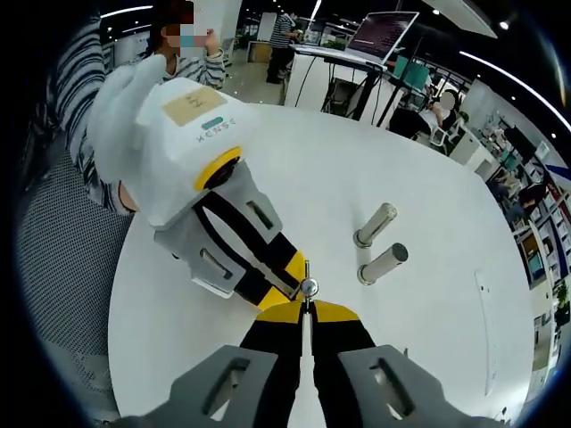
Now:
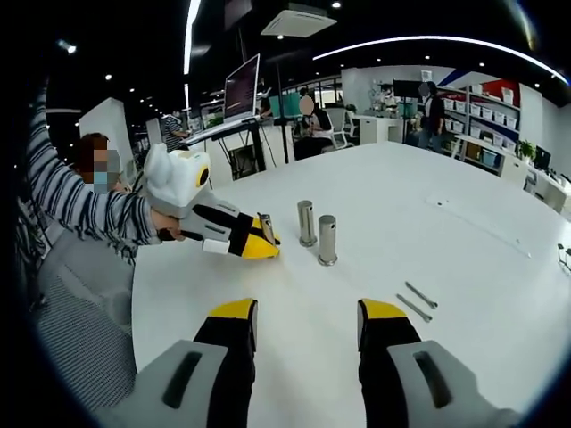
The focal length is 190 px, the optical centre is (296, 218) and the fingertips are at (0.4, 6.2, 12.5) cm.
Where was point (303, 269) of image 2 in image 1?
[339, 270]
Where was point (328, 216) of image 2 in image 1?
[403, 248]
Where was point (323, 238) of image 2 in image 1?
[381, 261]
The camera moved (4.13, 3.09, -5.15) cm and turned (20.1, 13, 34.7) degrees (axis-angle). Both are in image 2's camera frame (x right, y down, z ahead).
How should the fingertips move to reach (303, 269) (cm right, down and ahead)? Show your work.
Same point in image 1: (339, 270)
Lens distortion: small
Without the rotation = (339, 270) rotated by (-20.1, -13, -34.7) degrees = (345, 317)
Shift in y = 317 - 269 = 48 px
Pixels from centre = 317 - 218 = 99 px
Depth = (focal length × move down - pixels from centre × move ahead) / shift = (190 × 3.09 - 99 × (-5.15)) / 48 = (587.1 - (-509.85)) / 48 = 1096.95 / 48 = 22.9 cm
Right of the camera ≈ 0.9 cm
Down from the camera ≈ 6.4 cm
Offset = (right, down, depth) - fingertips = (0.9, 6.4, 22.9) - (0.4, 6.2, 12.5) = (0.5, 0.2, 10.4) cm
Between the fingers? no
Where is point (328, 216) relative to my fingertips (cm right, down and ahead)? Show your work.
Same point in image 1: (403, 248)
Lens distortion: too large to triangulate
Depth by eye ≈ 21.1 cm
Right of the camera = (x - centre x) × depth / focal length = (328 - 296) × 21.1 / 190 = 3.6 cm
Down from the camera = (y - centre y) × depth / focal length = (216 - 218) × 21.1 / 190 = -0.2 cm
Offset = (right, down, depth) - fingertips = (3.6, -0.2, 21.1) - (0.4, 6.2, 12.5) = (3.2, -6.4, 8.6) cm
Between the fingers? no
